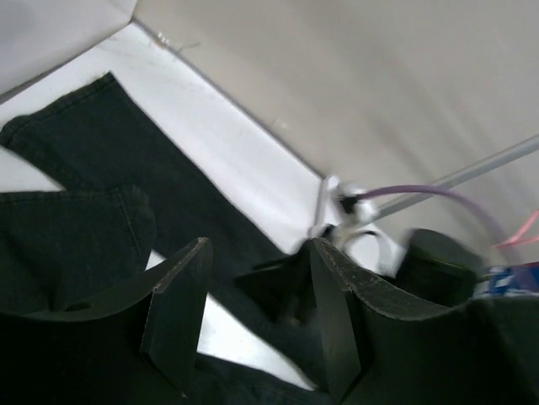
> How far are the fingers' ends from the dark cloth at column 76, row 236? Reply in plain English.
Straight-line range from the fingertips to the dark cloth at column 76, row 236: 34.2 centimetres.
